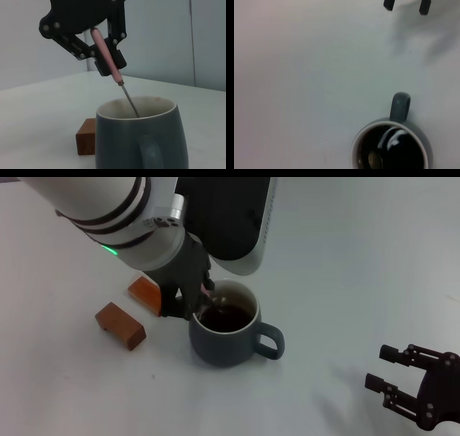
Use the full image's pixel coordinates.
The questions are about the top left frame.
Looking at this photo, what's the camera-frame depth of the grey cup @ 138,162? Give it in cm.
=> 30.8
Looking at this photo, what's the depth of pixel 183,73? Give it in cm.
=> 78.0
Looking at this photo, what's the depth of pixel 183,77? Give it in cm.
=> 78.3
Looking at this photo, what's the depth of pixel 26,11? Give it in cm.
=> 91.8
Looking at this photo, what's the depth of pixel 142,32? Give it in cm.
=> 85.0
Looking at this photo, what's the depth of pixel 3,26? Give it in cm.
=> 88.8
